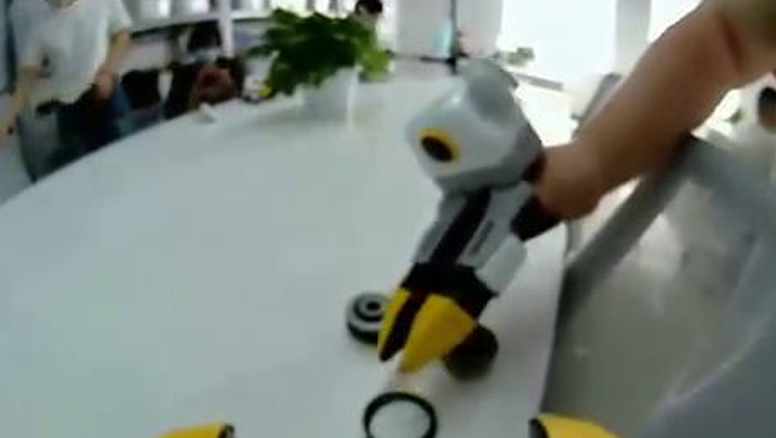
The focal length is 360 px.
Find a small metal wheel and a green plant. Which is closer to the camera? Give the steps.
Small metal wheel: at (366, 309), depth ~ 27.3 cm
Green plant: at (317, 45), depth ~ 74.2 cm
Depths: 27.3 < 74.2
Closer: small metal wheel
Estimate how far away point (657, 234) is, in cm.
24.8
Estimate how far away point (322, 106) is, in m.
0.87
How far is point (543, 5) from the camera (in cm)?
359.1
